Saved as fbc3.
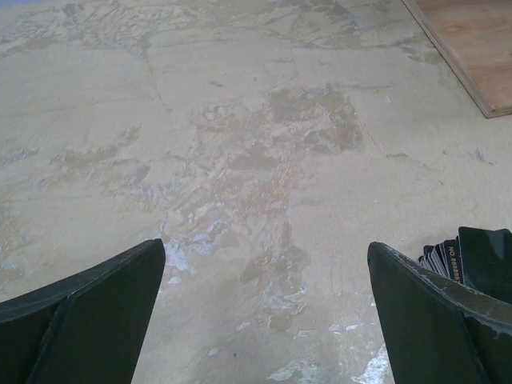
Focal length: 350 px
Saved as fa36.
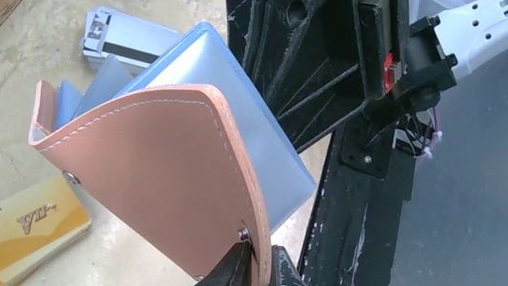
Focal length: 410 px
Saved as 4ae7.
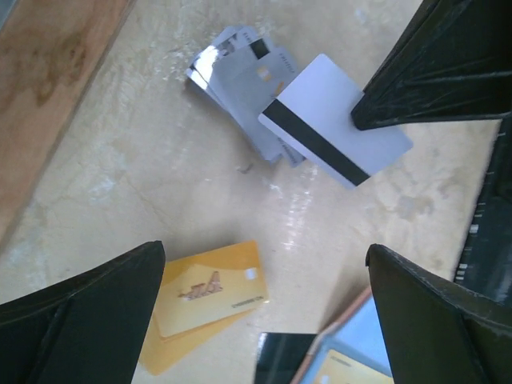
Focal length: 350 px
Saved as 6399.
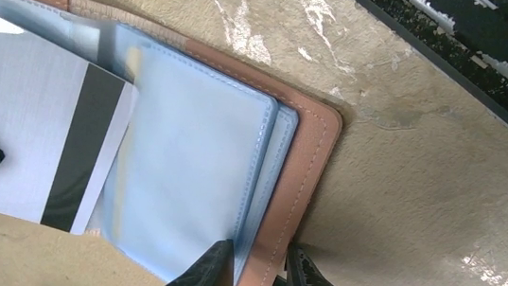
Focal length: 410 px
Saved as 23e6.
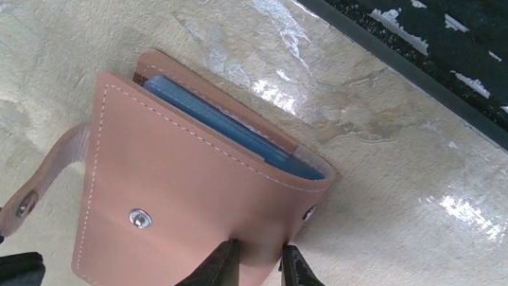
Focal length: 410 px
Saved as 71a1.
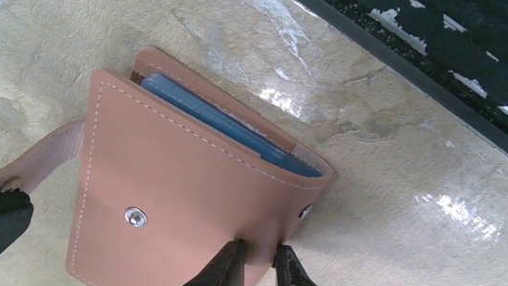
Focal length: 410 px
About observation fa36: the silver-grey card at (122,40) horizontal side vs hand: Left
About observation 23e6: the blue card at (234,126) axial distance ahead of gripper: 0.02 m
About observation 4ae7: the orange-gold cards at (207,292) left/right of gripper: Left
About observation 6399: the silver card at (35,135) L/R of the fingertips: Left
